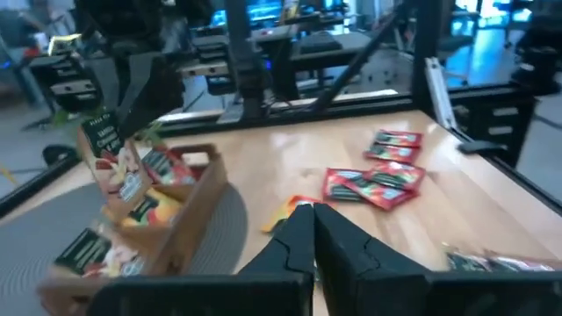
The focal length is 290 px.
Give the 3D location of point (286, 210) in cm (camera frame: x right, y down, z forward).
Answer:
(0.4, 6.1, 35.8)

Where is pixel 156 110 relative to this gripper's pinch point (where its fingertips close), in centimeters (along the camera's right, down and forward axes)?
(-12.9, -6.7, 15.6)

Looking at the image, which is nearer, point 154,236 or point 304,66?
point 154,236

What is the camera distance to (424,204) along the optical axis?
0.34m

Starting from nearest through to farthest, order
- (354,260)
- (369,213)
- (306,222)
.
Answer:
1. (354,260)
2. (306,222)
3. (369,213)

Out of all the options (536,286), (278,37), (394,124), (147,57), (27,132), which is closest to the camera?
(536,286)

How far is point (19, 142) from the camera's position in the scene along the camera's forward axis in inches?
140.85

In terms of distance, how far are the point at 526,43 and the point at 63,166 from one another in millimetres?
959

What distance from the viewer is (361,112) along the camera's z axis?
0.62 meters

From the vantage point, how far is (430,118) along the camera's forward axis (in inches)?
22.15

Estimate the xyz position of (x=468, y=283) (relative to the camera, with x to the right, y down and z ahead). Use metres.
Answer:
(0.023, 0.015, 0.035)

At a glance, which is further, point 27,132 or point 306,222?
point 27,132

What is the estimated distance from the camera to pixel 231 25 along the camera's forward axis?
55.4 centimetres

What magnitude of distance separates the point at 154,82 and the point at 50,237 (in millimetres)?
279

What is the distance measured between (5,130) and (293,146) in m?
5.52

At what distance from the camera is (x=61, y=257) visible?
0.783 ft

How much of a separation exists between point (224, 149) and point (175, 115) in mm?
278

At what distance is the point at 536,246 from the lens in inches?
10.38

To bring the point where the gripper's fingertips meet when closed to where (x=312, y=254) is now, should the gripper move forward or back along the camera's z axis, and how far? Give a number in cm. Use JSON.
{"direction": "back", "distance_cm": 4.3}

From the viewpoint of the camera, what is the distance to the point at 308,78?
1135mm

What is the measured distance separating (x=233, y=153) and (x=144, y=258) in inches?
11.12

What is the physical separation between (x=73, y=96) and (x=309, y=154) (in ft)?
1.09

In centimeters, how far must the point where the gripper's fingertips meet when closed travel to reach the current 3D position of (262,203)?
27.6

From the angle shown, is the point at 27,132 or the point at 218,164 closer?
the point at 218,164

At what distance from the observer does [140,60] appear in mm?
252

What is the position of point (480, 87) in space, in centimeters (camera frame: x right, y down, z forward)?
(44.0, -16.6, 62.8)

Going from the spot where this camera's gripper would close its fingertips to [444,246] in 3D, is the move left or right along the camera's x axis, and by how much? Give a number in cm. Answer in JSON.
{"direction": "right", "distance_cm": 14.8}
